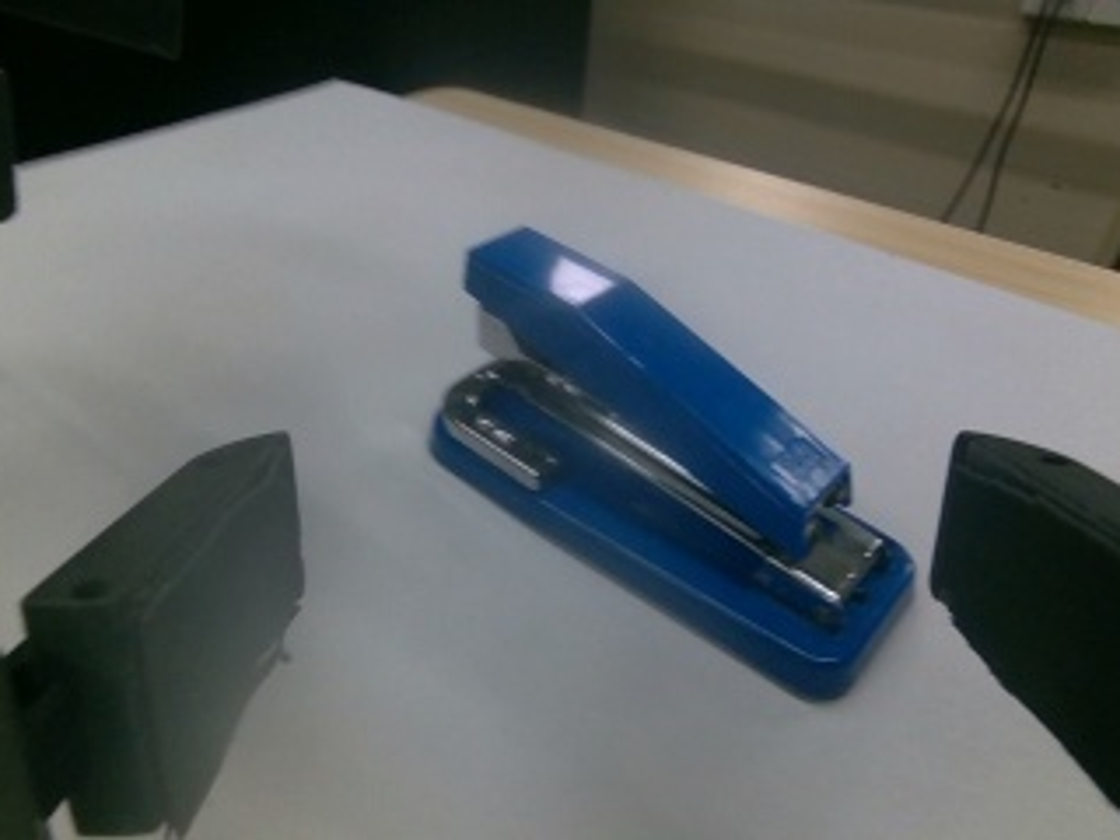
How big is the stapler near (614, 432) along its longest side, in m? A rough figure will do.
0.13 m
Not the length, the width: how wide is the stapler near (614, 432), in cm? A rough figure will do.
6 cm
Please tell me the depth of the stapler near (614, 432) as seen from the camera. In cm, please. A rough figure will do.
19 cm
